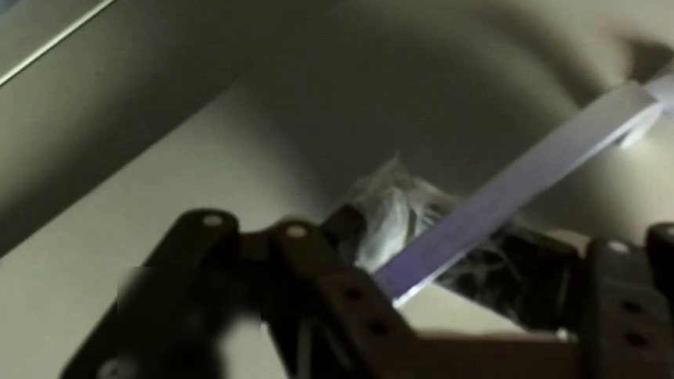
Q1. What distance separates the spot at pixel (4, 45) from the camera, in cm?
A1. 24.2 centimeters.

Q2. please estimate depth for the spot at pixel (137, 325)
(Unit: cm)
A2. 9.2 centimeters.

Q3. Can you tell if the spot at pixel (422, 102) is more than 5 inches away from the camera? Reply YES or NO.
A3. YES.

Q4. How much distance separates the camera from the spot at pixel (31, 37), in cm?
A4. 24.0 centimeters.

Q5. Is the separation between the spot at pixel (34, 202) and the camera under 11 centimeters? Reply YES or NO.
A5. NO.

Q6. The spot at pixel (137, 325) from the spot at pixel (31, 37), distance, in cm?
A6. 20.1 centimeters.

